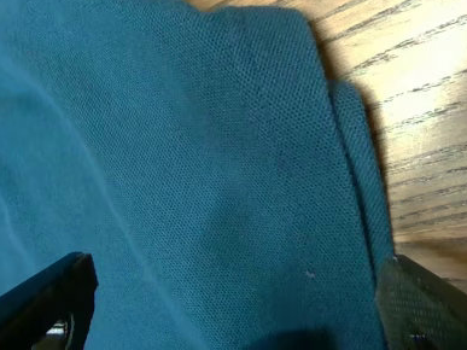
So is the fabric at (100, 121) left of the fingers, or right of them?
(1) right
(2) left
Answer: 2
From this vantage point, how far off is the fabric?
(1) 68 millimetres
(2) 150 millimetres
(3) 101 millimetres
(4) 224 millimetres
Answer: 2
